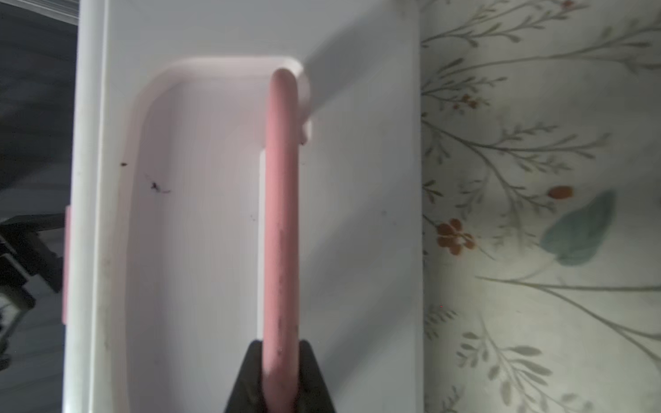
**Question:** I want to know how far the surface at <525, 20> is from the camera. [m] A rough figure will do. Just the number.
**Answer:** 0.15

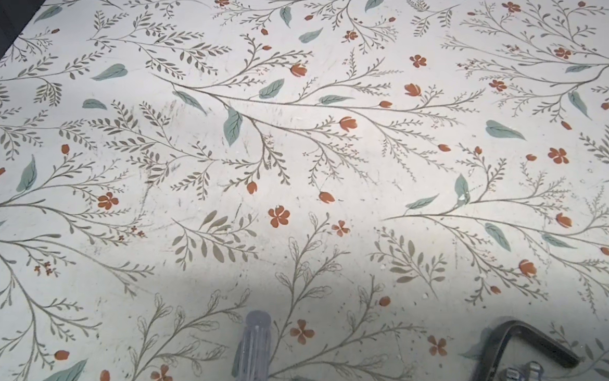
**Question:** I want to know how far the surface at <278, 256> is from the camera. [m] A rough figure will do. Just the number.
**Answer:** 0.24

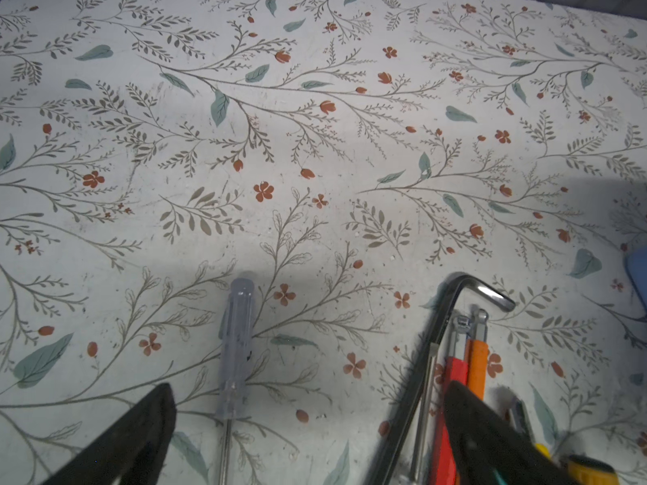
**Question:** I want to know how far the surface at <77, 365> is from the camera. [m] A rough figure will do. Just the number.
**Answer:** 0.15

